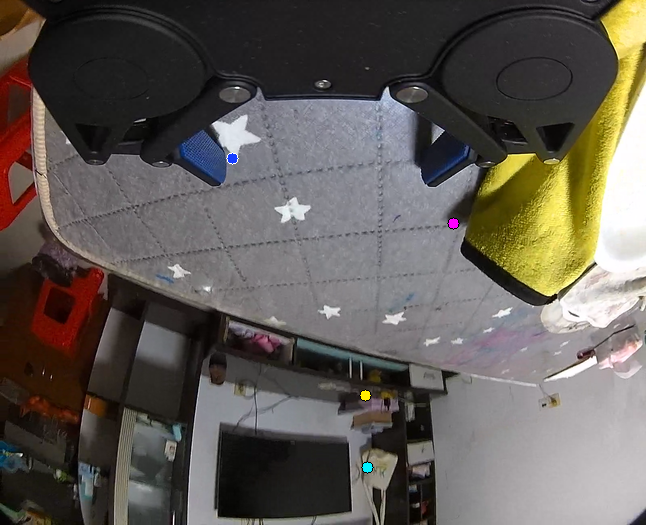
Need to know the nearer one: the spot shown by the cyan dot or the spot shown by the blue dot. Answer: The spot shown by the blue dot
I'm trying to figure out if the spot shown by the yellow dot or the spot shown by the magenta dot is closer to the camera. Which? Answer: The spot shown by the magenta dot
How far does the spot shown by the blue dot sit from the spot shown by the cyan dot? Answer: 259.7 cm
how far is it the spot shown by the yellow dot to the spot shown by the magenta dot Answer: 220.0 cm
